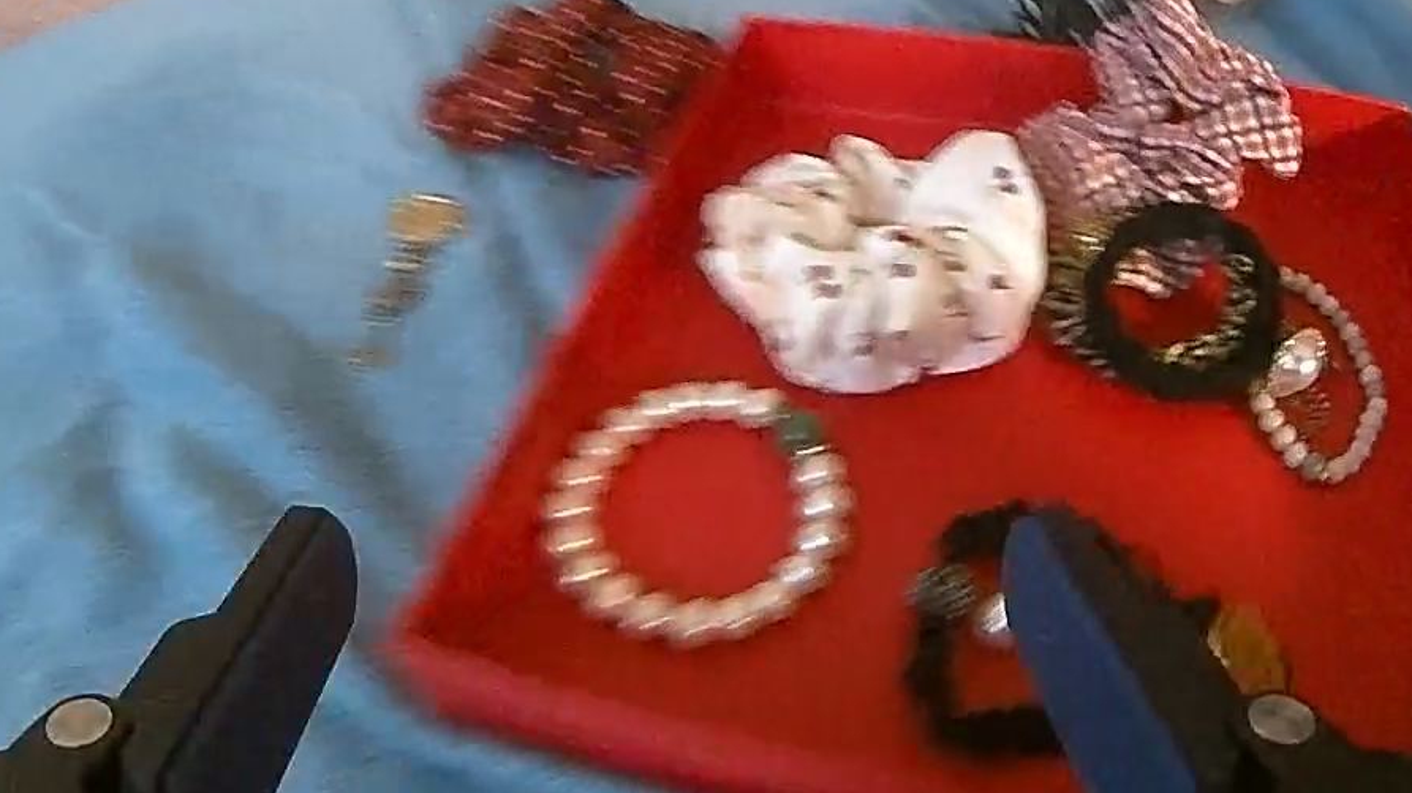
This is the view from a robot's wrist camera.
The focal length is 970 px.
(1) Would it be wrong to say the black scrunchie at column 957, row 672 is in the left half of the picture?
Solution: yes
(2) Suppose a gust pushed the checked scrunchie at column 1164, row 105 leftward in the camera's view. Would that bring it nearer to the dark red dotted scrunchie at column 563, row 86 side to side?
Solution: yes
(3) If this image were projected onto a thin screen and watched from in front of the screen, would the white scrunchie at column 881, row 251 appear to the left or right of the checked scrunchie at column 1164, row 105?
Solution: left
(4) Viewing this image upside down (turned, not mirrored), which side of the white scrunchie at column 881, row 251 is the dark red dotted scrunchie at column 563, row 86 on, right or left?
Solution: right
